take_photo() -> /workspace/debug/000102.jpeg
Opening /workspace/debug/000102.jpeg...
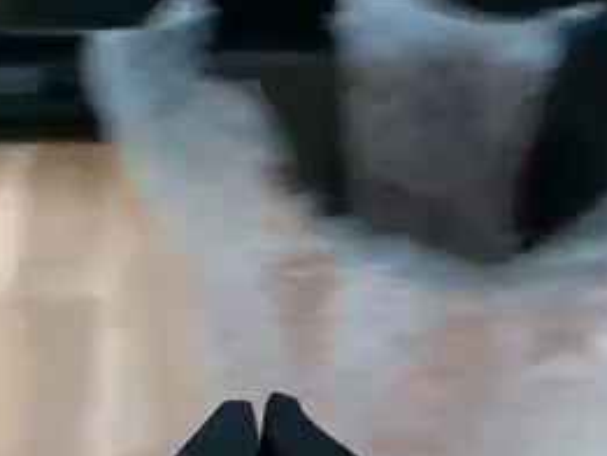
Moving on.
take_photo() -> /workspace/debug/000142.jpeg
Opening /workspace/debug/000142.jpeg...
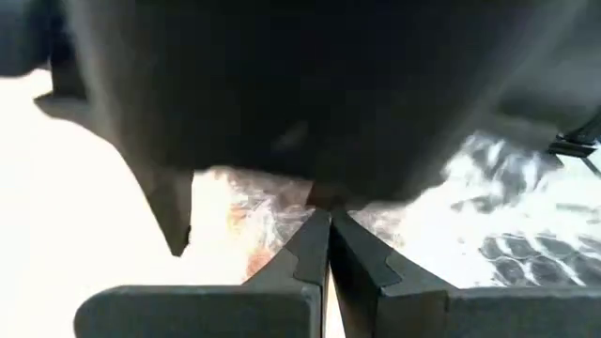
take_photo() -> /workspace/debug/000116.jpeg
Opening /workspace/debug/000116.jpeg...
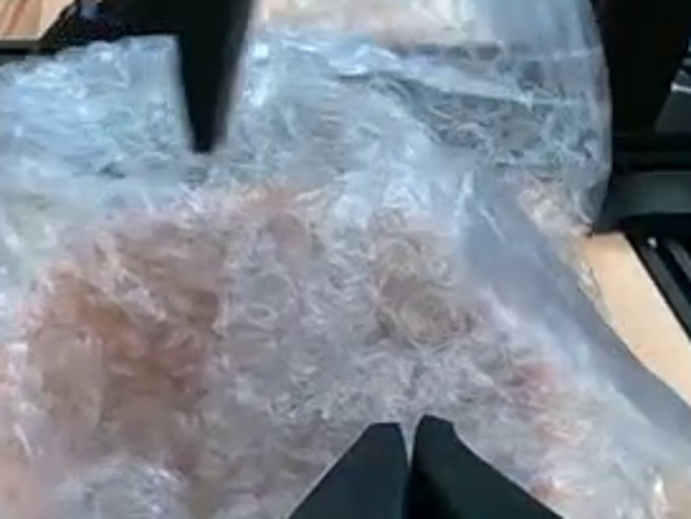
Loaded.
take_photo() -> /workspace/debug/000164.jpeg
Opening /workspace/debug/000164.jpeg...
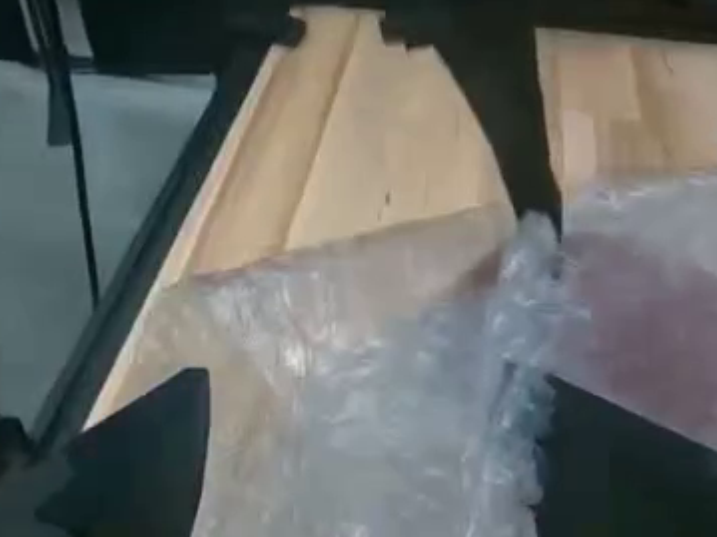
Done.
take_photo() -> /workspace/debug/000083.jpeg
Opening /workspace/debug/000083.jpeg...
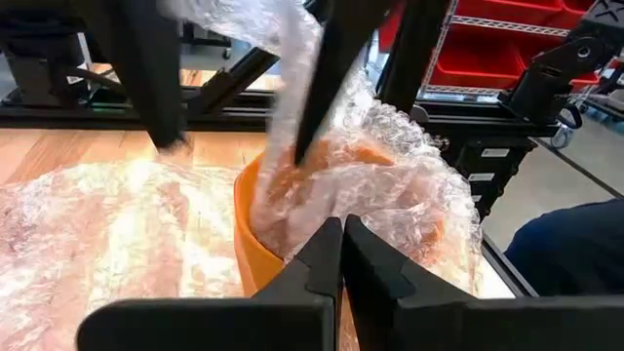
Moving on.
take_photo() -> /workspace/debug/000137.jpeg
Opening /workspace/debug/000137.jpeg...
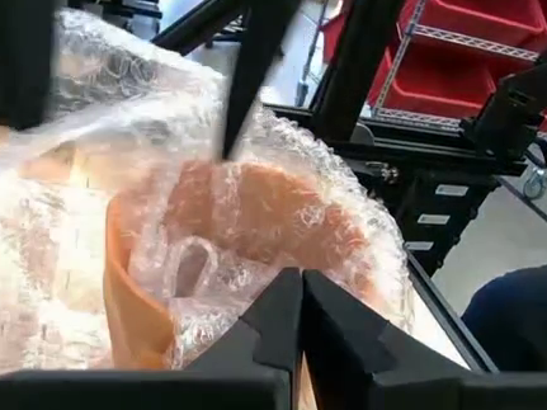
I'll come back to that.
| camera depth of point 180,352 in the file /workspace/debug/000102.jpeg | 10.0 in. |
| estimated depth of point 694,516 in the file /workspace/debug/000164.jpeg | 2.6 in. |
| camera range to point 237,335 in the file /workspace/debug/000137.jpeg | 2.7 in. |
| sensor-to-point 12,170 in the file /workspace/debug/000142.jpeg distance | 8.1 in. |
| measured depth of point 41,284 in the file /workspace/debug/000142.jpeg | 6.5 in. |
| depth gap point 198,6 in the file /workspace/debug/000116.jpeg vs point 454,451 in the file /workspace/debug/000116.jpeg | 1.2 in. |
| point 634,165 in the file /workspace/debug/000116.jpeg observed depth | 13.9 in. |
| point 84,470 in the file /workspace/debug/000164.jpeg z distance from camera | 2.5 in. |
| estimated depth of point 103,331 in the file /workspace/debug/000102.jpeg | 10.2 in. |
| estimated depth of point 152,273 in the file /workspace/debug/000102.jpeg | 11.0 in. |
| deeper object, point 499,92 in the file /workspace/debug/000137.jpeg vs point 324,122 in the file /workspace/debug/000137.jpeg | Point 499,92 in the file /workspace/debug/000137.jpeg. |
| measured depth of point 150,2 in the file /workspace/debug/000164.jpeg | 18.9 in. |
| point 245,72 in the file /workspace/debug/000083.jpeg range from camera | 12.7 in. |
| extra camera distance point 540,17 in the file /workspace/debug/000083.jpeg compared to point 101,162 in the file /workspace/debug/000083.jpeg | 53.6 in. |
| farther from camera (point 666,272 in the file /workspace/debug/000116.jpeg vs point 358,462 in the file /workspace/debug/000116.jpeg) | Point 666,272 in the file /workspace/debug/000116.jpeg. |
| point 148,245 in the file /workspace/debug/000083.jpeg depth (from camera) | 8.4 in. |
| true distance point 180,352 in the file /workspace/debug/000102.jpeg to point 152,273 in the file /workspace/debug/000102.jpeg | 1.5 in. |
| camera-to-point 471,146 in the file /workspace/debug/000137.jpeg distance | 21.2 in. |
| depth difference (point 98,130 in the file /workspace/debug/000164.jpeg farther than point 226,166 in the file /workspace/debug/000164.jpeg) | 44.1 in. |
